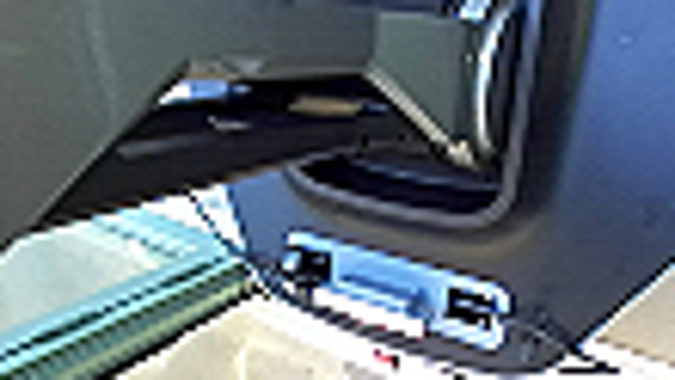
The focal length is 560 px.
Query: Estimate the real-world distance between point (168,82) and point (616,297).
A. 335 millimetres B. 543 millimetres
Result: A. 335 millimetres
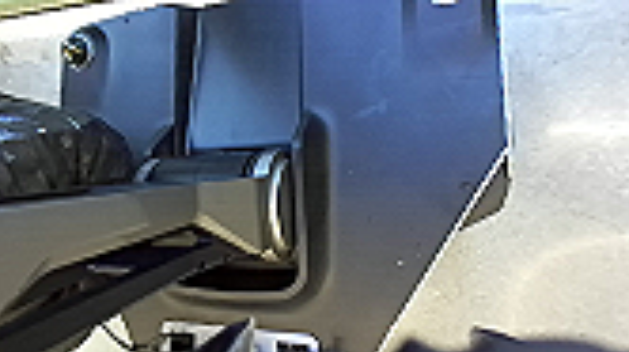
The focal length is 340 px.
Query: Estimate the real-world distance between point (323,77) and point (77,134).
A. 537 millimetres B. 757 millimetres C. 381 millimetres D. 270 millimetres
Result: D. 270 millimetres
